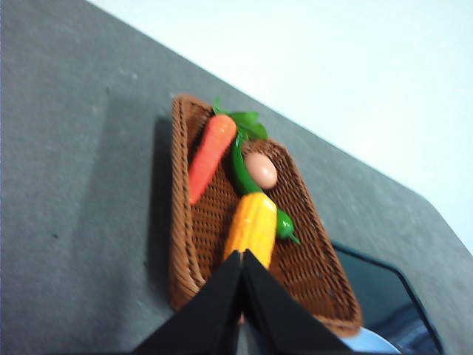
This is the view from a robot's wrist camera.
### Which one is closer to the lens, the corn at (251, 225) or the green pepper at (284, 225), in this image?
The corn

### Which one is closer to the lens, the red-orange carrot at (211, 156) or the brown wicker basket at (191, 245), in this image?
The brown wicker basket

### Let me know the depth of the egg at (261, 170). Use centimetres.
45.9 cm

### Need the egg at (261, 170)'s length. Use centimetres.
5.7 cm

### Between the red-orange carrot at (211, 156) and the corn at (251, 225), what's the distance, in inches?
4.0 in

